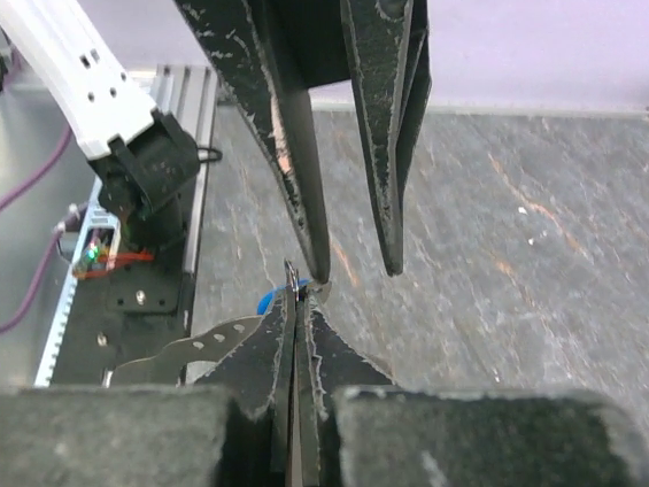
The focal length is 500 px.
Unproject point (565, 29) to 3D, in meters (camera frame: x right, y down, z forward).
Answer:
(0.339, -0.302, 0.711)

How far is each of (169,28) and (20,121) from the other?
0.776ft

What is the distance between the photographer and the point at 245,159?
620 millimetres

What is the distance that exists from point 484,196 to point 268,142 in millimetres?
520

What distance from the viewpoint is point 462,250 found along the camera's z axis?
56.4 centimetres

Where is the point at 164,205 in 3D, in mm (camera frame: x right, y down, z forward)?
(-154, -37, 470)

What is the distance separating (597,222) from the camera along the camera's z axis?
61.0cm

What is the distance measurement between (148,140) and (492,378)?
38.0 cm

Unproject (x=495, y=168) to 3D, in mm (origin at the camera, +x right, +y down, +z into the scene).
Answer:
(220, -97, 652)

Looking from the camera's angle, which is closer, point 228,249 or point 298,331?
point 298,331

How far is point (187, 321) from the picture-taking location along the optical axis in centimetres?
47.8

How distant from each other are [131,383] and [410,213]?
0.353 m

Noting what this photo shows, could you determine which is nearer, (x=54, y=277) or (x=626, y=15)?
(x=54, y=277)

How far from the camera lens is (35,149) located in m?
0.594

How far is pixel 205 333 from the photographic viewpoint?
458mm

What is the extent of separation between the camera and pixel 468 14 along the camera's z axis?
2.247 feet

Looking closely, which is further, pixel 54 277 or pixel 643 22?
pixel 643 22

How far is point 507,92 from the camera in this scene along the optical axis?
0.792 metres

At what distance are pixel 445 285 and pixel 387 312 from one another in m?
0.074

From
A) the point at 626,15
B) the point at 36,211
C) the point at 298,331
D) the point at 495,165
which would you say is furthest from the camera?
the point at 626,15

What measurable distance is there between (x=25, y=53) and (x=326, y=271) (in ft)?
1.116

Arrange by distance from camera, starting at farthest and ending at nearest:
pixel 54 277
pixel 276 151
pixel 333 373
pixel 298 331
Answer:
1. pixel 54 277
2. pixel 276 151
3. pixel 298 331
4. pixel 333 373

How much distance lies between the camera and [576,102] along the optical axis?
2.641ft
